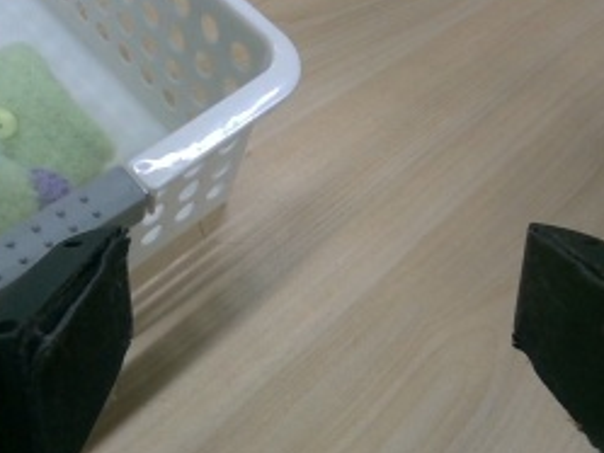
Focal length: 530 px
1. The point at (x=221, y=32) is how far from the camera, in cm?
16.7 cm
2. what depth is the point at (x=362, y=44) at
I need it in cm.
29.5 cm
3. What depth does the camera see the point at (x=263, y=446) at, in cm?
18.1 cm
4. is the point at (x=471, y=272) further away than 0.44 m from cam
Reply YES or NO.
NO
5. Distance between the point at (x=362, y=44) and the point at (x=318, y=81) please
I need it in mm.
43 mm
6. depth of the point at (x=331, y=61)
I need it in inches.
11.1 in
